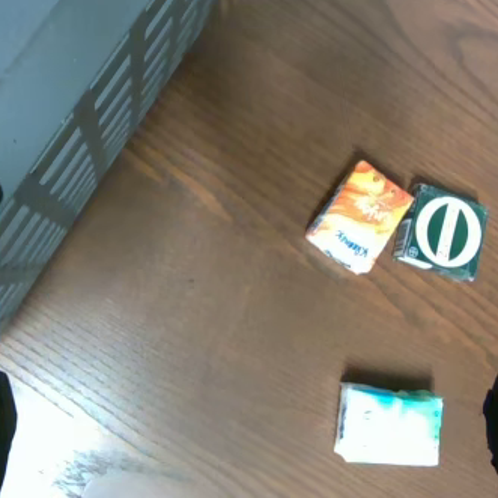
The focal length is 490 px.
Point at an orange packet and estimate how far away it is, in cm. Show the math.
Pixel: (354, 226)
Endpoints: (333, 257), (388, 180)
Size in the image = sqrt((388 - 333)**2 + (257 - 180)**2) = 95 px
Real size ~ 7.4 cm
Depth = focal length * real size / size in the image = 490 * 7.4 / 95 = 38.2 cm
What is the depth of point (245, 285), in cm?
38.2
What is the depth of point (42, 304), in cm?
35.5
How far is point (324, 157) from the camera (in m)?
0.41
